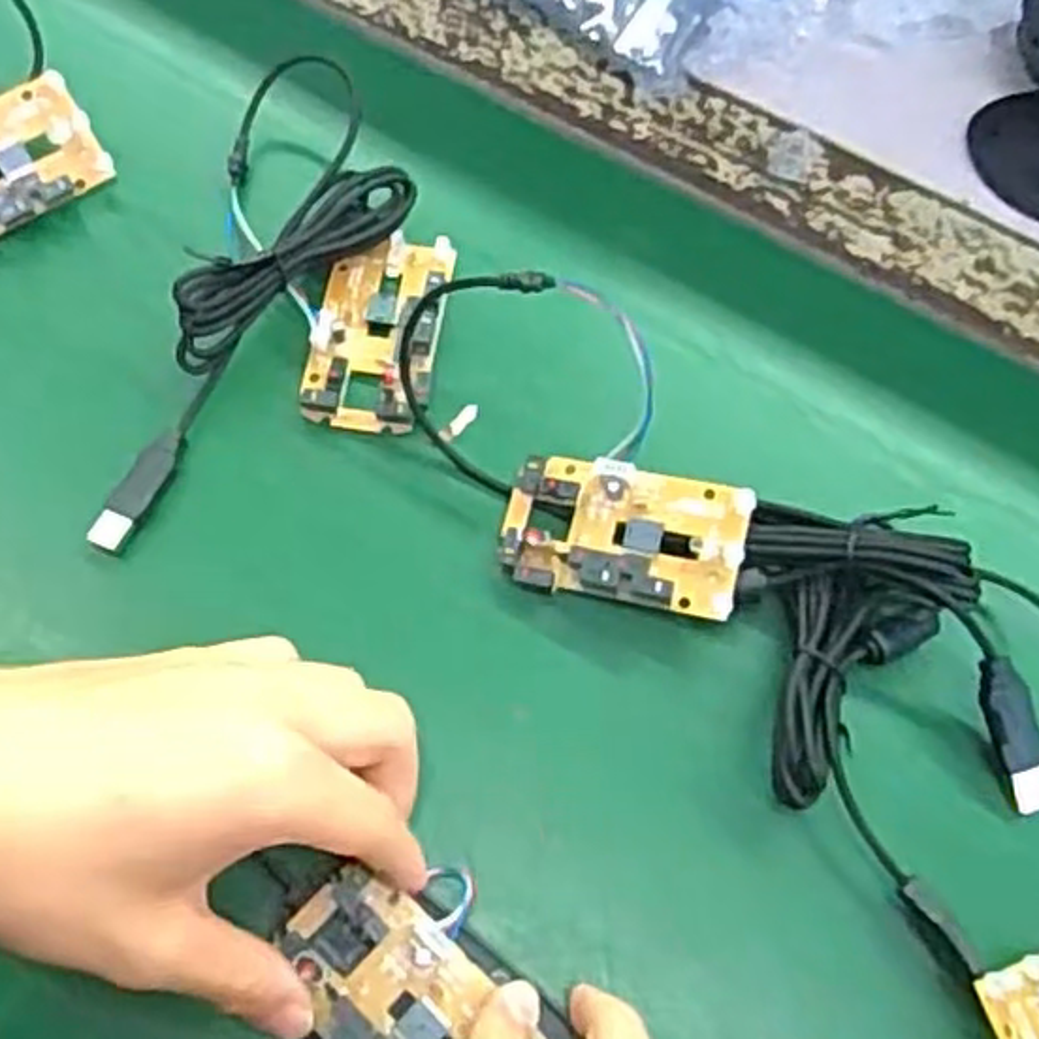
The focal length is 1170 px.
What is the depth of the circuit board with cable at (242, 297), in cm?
41.5
